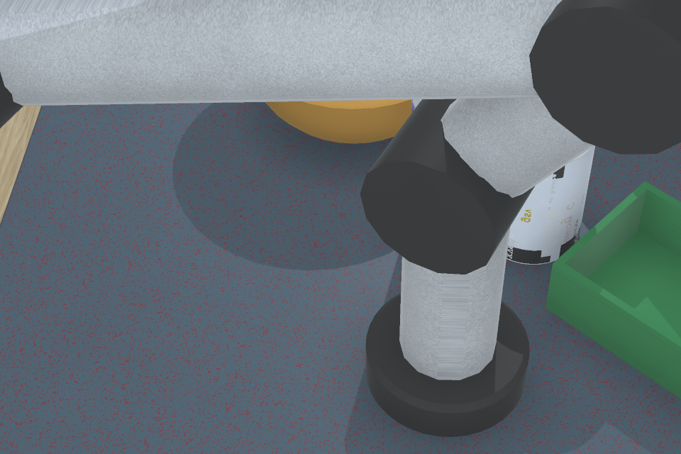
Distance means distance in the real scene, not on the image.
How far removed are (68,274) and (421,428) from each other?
0.289 metres

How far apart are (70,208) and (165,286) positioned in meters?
0.112

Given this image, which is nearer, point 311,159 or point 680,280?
point 680,280

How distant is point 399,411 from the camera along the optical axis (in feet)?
2.794

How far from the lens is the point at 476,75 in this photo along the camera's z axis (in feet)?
2.040

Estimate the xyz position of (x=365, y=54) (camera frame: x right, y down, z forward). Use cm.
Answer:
(1.2, -8.3, 63.1)

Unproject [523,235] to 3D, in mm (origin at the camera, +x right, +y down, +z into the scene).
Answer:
(130, 6, 931)

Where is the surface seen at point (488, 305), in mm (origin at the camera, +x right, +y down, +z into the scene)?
(90, 48, 801)

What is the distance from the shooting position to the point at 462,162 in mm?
696

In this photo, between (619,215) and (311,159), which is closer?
(619,215)

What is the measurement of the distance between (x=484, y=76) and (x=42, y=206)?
0.487 meters

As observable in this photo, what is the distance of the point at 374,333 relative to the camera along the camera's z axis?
87.3 cm

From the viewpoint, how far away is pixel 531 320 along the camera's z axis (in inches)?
36.30

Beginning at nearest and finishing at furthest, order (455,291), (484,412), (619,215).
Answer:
(455,291) → (484,412) → (619,215)

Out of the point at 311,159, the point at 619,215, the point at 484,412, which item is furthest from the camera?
the point at 311,159

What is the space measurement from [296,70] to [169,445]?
1.039ft

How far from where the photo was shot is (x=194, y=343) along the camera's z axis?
91.3 centimetres

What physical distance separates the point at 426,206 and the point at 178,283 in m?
0.292

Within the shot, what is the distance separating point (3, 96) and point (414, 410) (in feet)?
1.070

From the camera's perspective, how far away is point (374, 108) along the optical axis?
95.9 centimetres

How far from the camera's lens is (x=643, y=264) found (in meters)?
0.952

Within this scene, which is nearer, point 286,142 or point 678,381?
point 678,381

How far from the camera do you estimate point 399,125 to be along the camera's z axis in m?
0.987
